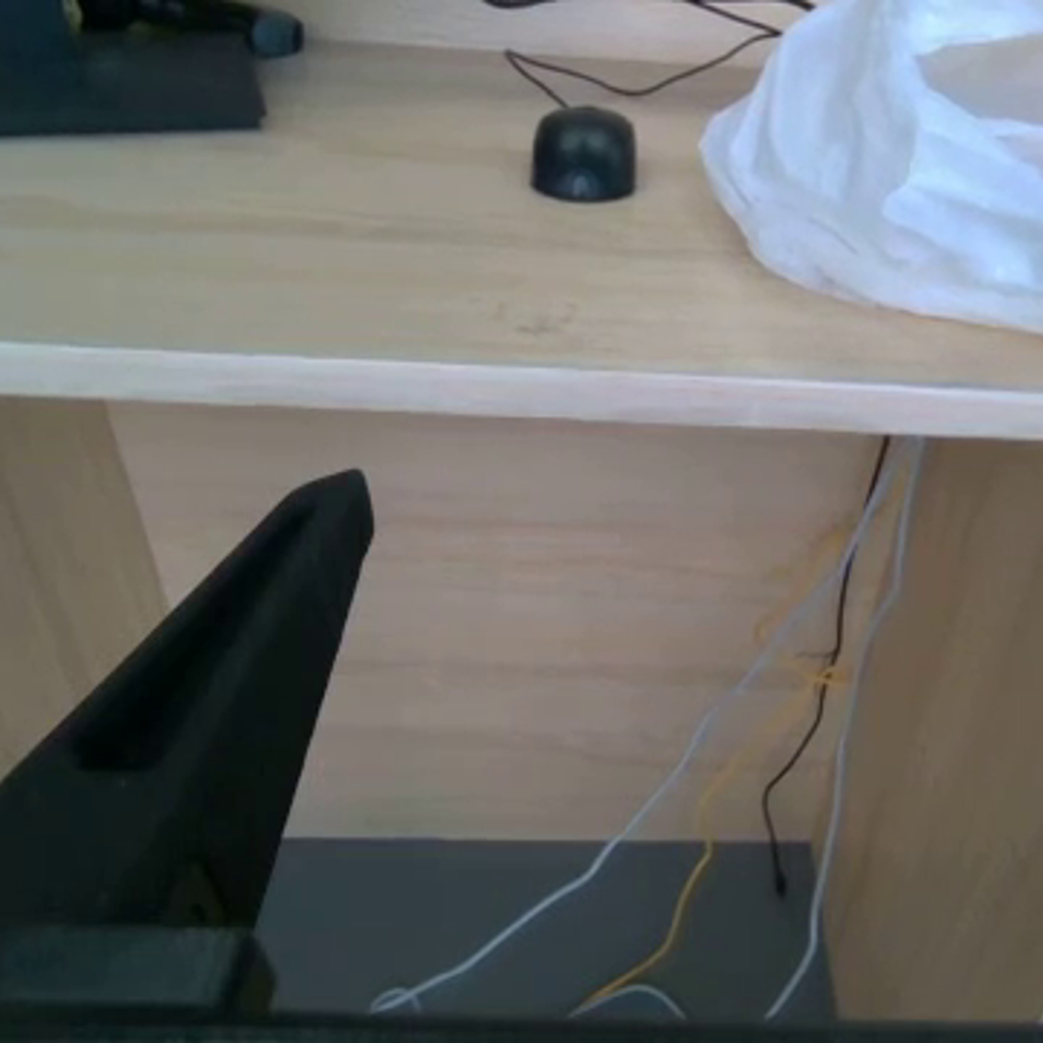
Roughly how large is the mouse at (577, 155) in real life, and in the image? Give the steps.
True span ≈ 4.7 cm
Endpoints: (534, 155), (635, 155)
Apparent span = 635 - 534 = 101 px
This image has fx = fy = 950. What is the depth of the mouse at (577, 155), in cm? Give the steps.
Depth = focal length · true span / apparent span = 950 · 4.7 / 101 = 44.2 cm
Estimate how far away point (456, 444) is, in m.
0.83
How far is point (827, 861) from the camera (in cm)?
110.3
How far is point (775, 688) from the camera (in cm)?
101.3
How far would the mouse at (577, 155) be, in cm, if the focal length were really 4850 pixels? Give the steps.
Depth = focal length · true span / apparent span = 4850 · 4.7 / 101 = 225.7 cm
